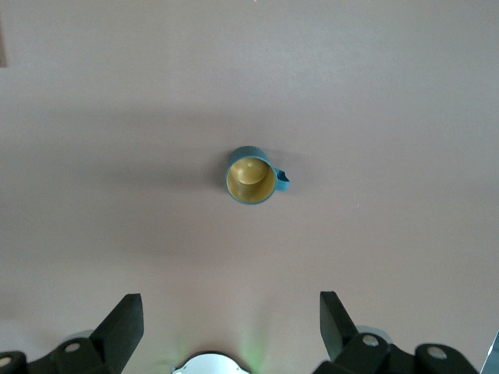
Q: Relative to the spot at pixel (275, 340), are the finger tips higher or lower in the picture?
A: higher
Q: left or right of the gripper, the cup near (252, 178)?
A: right
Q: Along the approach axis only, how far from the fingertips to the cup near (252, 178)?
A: 16.1 inches
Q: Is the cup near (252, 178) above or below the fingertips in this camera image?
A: above
